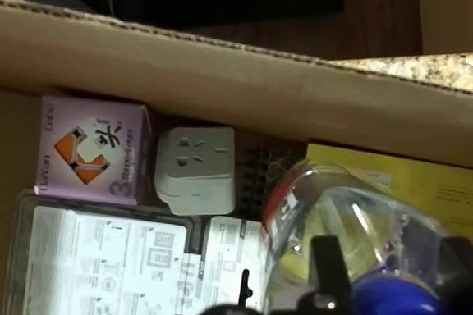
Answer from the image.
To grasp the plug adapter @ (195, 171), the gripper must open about 5.0 cm.
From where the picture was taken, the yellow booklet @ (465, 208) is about 39.4 cm away.
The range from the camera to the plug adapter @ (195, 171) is 37.6 cm.
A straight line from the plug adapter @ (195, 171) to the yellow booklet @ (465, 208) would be 17.6 cm long.
